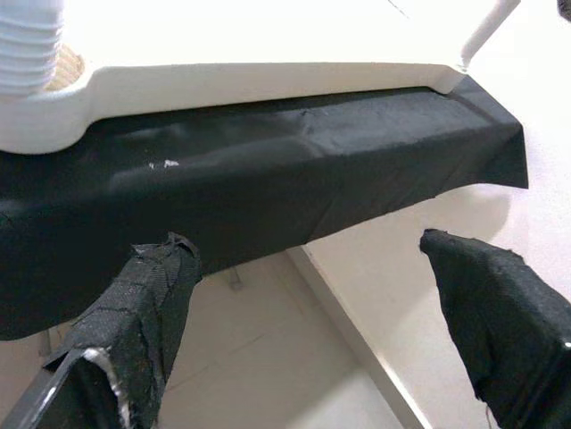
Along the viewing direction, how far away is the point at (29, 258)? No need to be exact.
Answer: 7 in
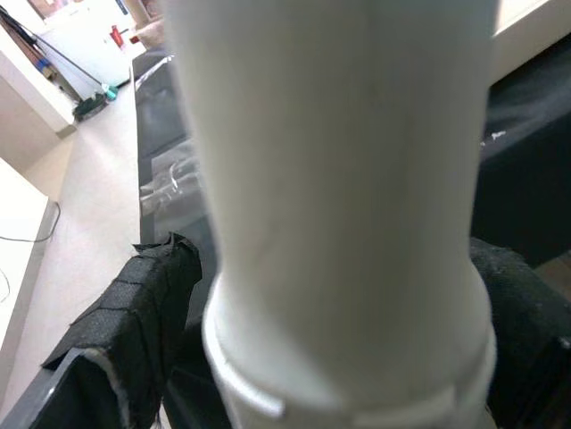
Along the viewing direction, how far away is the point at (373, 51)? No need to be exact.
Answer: 2 in
